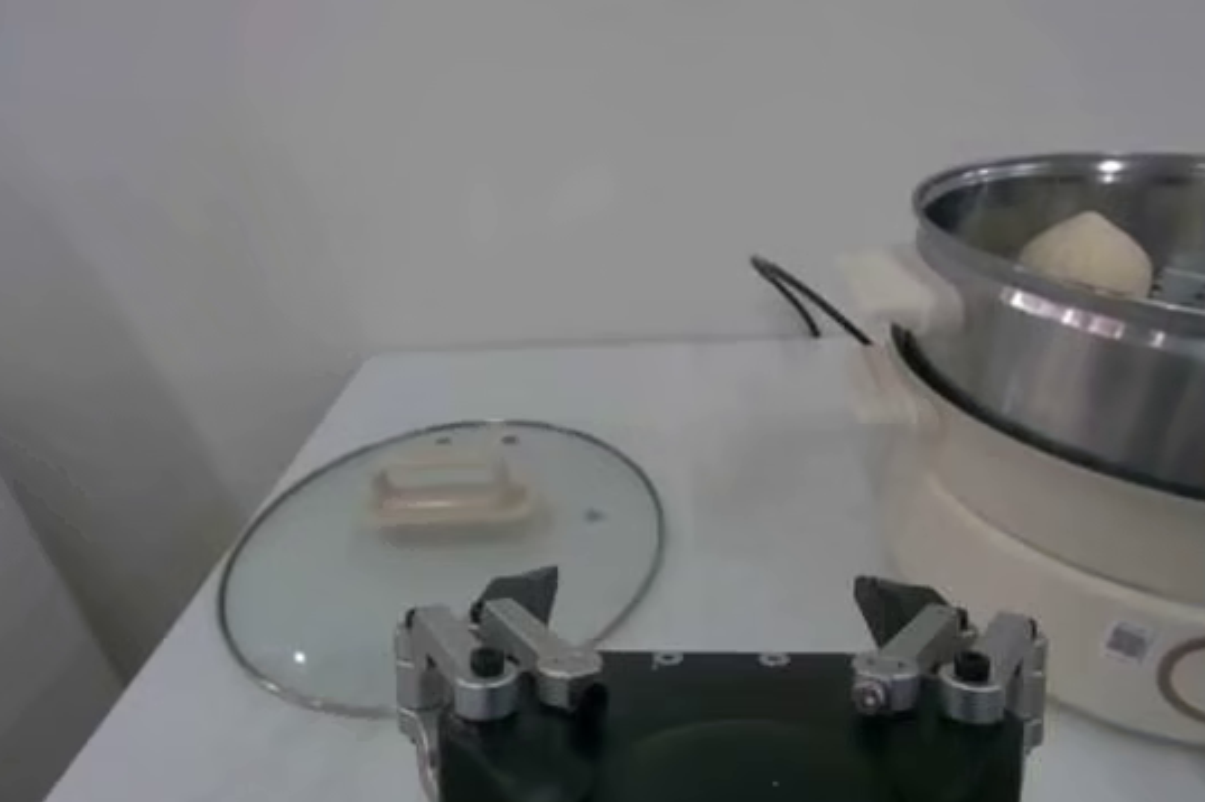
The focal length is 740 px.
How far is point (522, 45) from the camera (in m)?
0.619
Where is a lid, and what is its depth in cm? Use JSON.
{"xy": [444, 543], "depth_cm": 49.1}
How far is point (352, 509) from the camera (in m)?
0.522
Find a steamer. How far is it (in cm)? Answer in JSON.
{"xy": [1159, 332], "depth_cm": 27.0}
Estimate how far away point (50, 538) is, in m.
0.861
